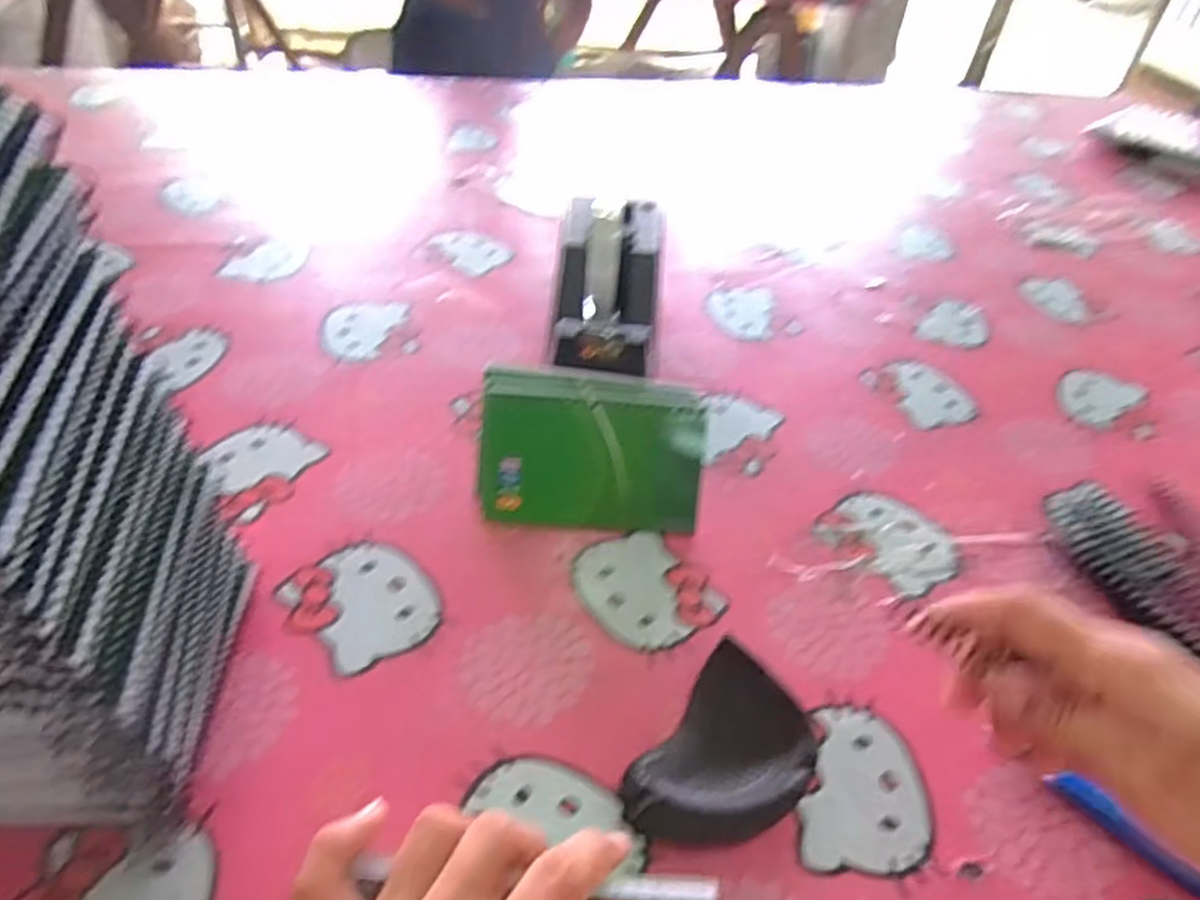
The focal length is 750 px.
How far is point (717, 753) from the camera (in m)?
0.33
